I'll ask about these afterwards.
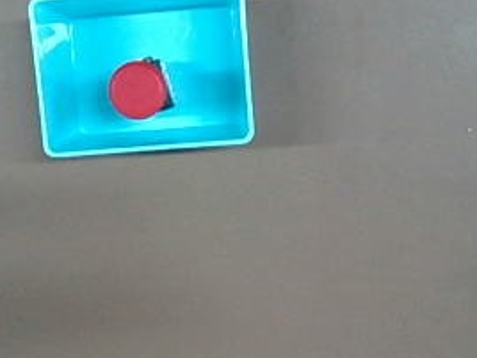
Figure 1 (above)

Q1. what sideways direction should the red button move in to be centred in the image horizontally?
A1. right

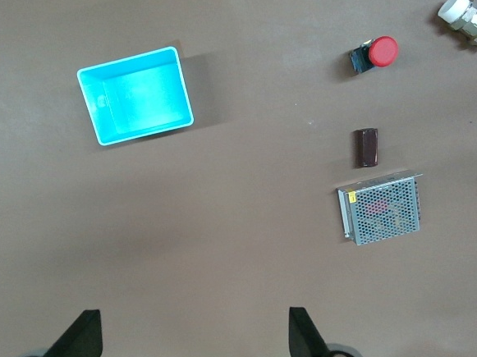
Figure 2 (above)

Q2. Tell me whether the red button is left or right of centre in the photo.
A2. right

